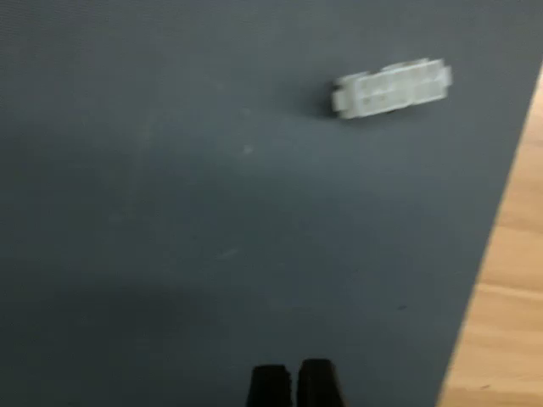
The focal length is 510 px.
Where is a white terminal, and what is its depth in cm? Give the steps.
Pixel: (402, 85)
Edge pixels: (332, 101), (450, 74)
Apparent size = √((450 - 332)² + (101 - 74)²) = 121 px
Actual size ≈ 3.2 cm
Distance = focal length · actual size / apparent size = 510 · 3.2 / 121 = 13.5 cm
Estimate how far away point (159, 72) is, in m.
0.15
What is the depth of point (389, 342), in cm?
17.3
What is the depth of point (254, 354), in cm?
17.0
